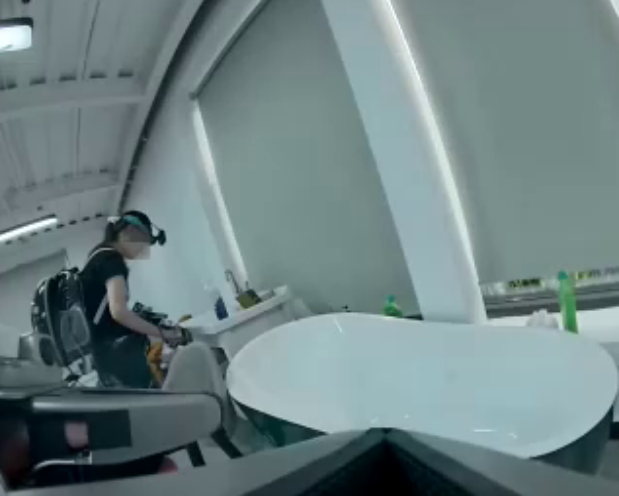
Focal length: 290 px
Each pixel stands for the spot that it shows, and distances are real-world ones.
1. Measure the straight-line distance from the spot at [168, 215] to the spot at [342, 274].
Estimated: 6.6 feet.
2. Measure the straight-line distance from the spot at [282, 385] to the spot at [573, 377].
Estimated: 3.4 feet.
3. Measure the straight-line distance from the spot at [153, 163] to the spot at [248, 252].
Estimated: 5.1 feet.
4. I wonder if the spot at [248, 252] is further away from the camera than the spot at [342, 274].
yes
